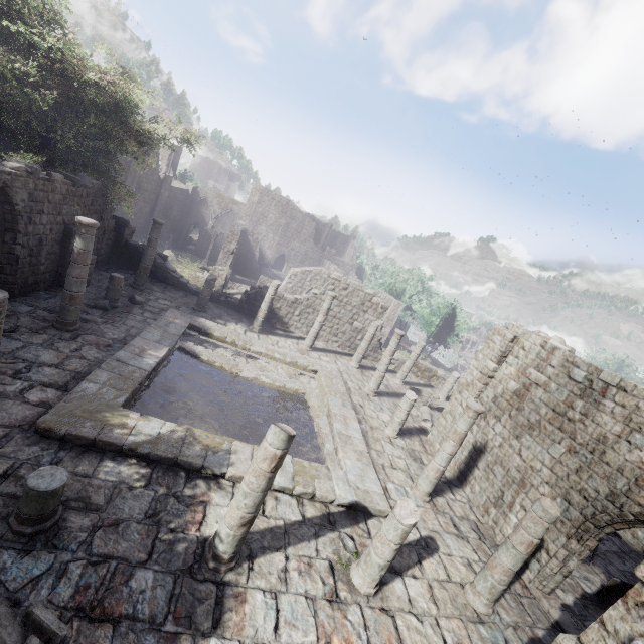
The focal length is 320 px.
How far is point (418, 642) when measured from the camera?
686cm

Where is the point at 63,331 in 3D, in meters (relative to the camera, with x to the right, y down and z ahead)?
(-9.03, 0.33, 11.27)

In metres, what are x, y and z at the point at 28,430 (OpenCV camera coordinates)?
(-6.80, 2.51, 7.46)

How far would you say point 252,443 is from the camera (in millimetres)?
10672

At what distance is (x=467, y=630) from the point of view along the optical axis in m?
7.59

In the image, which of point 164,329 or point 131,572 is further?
point 164,329

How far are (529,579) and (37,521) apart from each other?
13.1 m

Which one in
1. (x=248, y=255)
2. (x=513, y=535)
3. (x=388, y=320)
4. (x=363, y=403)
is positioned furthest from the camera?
(x=248, y=255)

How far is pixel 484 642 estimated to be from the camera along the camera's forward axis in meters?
7.50

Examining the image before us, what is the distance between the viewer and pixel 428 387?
24688 mm

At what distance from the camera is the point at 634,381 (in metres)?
57.3

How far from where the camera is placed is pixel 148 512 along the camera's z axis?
684cm

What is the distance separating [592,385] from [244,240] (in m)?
38.0

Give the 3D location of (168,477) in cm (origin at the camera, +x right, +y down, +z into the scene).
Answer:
(-374, 379, 784)

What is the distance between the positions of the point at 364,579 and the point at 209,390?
793 centimetres

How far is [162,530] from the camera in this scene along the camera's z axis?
6.61 meters

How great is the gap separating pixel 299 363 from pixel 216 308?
710 cm

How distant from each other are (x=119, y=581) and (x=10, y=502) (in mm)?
2579

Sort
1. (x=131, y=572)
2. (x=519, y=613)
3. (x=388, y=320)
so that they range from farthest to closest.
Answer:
(x=388, y=320), (x=519, y=613), (x=131, y=572)

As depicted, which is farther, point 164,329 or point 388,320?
point 388,320

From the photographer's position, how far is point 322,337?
2325 cm

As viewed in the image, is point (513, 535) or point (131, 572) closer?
point (131, 572)

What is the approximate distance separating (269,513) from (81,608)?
395cm
